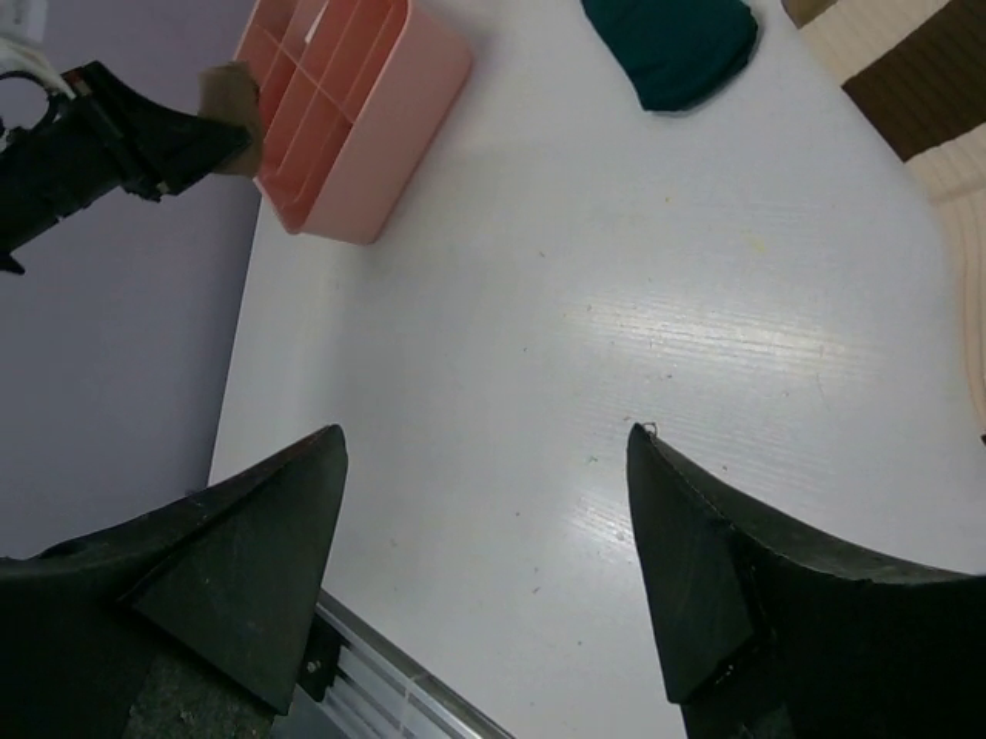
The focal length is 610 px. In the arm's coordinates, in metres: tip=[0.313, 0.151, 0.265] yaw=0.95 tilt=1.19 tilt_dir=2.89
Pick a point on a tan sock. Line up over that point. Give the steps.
Tan sock: pixel (909, 57)
Where the gripper would land: (803, 458)
Offset right in the image ≈ 0.072 m
Offset up in the image ≈ 0.207 m
Image right, in the arm's axes = (cos(yaw), sin(yaw)) = (cos(0.95), sin(0.95)) = (0.582, 0.813)
Image up, in the arm's axes = (-sin(yaw), cos(yaw)) = (-0.813, 0.582)
Move = offset right × image right + offset up × image up = 0.072 × (0.582, 0.813) + 0.207 × (-0.813, 0.582) = (-0.126, 0.179) m
Goal = tip + move = (0.313, 0.151) + (-0.126, 0.179) = (0.187, 0.330) m
Distance to move = √((-0.126)² + 0.179²) = 0.219 m
Lined up before moving (within 0.02 m)? 0.219 ≥ 0.02, so no
